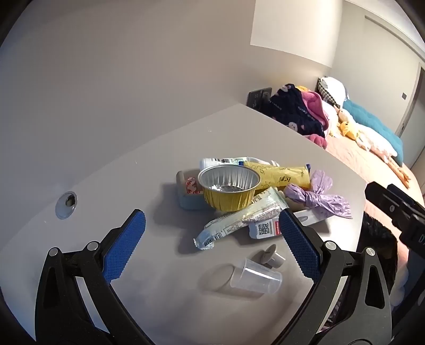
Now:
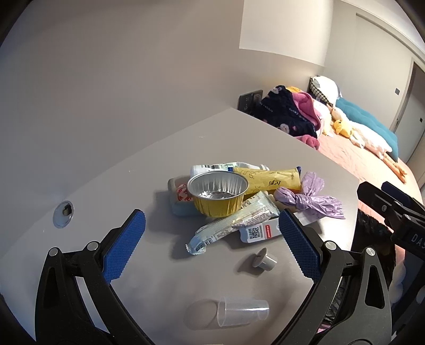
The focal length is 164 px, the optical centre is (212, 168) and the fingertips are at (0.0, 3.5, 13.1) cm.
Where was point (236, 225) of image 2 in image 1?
[246, 220]
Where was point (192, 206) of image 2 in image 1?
[201, 199]
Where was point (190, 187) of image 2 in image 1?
[200, 179]
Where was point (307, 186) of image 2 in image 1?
[317, 184]
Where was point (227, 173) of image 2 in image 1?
[238, 167]
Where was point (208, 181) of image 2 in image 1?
[218, 175]
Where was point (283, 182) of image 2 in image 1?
[293, 178]
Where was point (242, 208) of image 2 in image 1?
[252, 203]
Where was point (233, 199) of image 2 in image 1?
[245, 193]
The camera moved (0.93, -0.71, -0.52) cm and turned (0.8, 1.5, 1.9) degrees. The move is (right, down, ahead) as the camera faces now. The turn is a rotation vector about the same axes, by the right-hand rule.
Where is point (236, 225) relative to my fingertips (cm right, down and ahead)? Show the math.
In image 1: (246, 220)
Lens distortion: small
Corrected for the turn = (246, 220) rotated by (-0.8, -1.5, -1.9) degrees = (243, 221)
Disparity in x = 243 - 236 = 7 px, too small to triangulate
Depth ≈ 20.2 cm
Right of the camera ≈ 3.1 cm
Down from the camera ≈ 7.4 cm
From the fingertips = (right, down, depth) - fingertips = (3.1, 7.4, 20.2) - (0.0, 3.5, 13.1) = (3.1, 3.9, 7.1) cm
Between the fingers? no
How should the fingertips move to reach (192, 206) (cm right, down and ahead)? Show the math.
In image 1: (201, 199)
Lens distortion: small
Corrected for the turn = (201, 199) rotated by (-0.8, -1.5, -1.9) degrees = (198, 202)
Disparity in x = 198 - 192 = 6 px, too small to triangulate
Depth ≈ 24.2 cm
Right of the camera ≈ -3.1 cm
Down from the camera ≈ 5.7 cm
From the fingertips = (right, down, depth) - fingertips = (-3.1, 5.7, 24.2) - (0.0, 3.5, 13.1) = (-3.1, 2.2, 11.1) cm
Between the fingers? no
